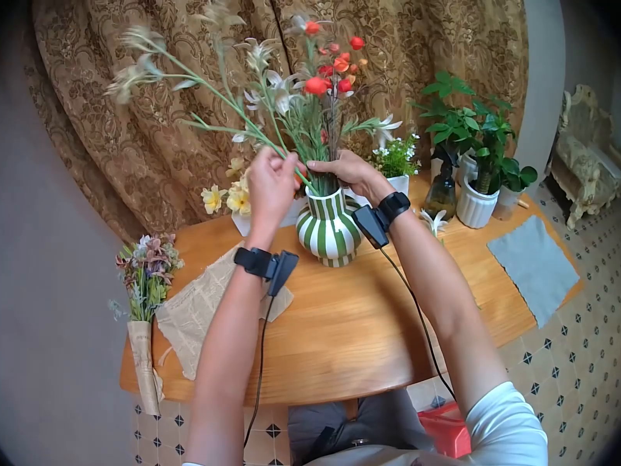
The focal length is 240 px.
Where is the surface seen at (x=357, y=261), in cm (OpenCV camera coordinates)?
(11.4, 6.9, 56.9)

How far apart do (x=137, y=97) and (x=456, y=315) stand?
1081mm

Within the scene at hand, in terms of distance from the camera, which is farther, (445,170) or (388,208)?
(445,170)

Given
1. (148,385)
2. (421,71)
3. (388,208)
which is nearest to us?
(388,208)

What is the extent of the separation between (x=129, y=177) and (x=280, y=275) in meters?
0.982

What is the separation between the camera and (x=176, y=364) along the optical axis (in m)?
0.463

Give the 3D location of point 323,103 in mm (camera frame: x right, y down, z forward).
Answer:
(27, -242, 402)

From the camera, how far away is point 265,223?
329mm

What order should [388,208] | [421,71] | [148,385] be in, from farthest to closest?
[421,71]
[148,385]
[388,208]

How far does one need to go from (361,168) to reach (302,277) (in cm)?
30.0

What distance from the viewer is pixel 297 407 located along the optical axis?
0.539m

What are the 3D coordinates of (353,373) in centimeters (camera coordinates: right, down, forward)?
(8.5, 26.3, 39.1)

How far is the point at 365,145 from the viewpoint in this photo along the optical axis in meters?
0.888

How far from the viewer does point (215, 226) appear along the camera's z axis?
0.774 meters

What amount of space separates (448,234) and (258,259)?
501 mm

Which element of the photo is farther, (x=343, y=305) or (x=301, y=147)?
(x=343, y=305)

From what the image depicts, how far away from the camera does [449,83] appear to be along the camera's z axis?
433 mm

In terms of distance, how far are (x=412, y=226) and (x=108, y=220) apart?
4.330 feet

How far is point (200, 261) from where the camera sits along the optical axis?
68.8cm

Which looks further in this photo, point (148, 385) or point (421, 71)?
point (421, 71)

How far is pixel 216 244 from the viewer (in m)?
0.738

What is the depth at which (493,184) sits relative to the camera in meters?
0.460

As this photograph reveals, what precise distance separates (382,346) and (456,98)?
0.892 metres
